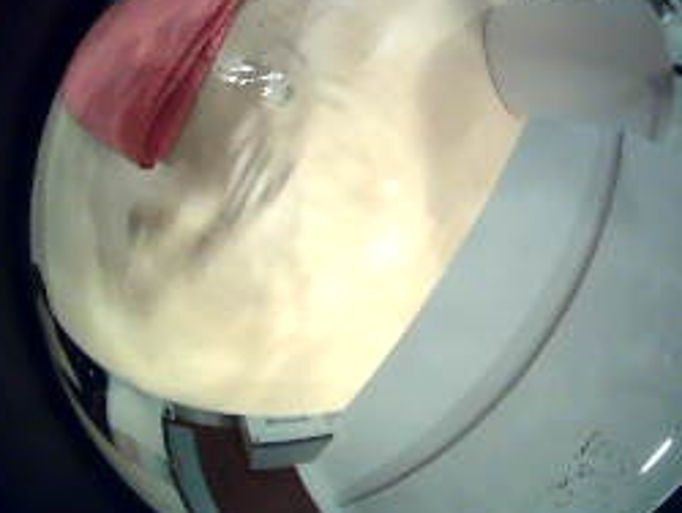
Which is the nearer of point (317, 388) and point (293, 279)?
point (293, 279)

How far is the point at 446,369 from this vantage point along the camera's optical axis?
61.0cm

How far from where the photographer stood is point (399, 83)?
0.125 meters

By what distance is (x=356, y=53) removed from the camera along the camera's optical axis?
4.17 inches

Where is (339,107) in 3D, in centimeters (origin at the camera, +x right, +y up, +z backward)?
(-0.7, 10.5, -12.5)

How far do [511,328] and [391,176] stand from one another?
627 mm

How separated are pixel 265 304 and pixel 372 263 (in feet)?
0.345

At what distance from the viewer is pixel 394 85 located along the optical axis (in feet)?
0.412

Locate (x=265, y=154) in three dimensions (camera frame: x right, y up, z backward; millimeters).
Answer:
(-53, 66, -127)

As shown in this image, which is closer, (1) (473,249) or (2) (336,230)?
(2) (336,230)

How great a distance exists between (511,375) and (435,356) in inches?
10.84

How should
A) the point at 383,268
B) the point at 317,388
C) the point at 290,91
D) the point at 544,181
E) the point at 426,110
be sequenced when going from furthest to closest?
the point at 544,181, the point at 317,388, the point at 383,268, the point at 426,110, the point at 290,91

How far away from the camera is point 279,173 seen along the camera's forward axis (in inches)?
5.38

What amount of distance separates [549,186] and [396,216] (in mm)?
689

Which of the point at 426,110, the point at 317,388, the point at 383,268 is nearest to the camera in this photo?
the point at 426,110

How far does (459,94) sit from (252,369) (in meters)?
0.364

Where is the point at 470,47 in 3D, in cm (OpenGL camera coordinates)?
(12.1, 22.1, -11.5)

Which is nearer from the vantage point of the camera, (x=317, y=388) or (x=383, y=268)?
(x=383, y=268)

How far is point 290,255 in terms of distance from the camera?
6.64 inches

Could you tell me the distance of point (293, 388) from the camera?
0.251 meters

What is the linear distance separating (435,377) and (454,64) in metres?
0.845

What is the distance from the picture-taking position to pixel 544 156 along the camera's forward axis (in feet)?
1.423

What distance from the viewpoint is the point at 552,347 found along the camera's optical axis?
34.8 centimetres
